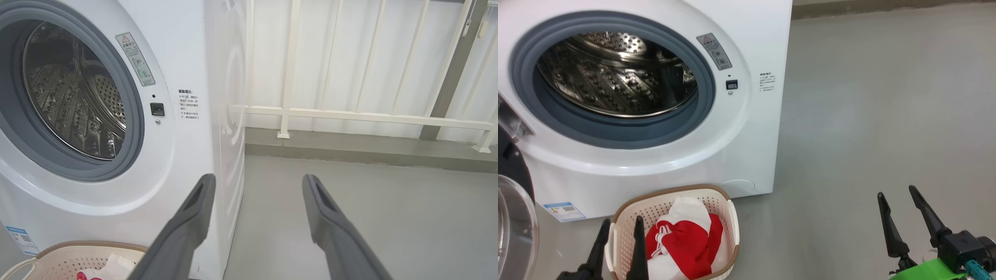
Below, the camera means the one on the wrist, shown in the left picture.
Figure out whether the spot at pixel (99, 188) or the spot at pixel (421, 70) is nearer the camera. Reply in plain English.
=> Weighing the spot at pixel (421, 70) against the spot at pixel (99, 188) for camera distance, the nearer is the spot at pixel (99, 188).
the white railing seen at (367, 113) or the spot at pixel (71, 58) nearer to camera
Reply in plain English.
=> Of the white railing seen at (367, 113) and the spot at pixel (71, 58), the lower depth value goes to the spot at pixel (71, 58).
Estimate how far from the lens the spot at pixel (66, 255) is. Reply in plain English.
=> The distance between the lens and the spot at pixel (66, 255) is 468 millimetres.
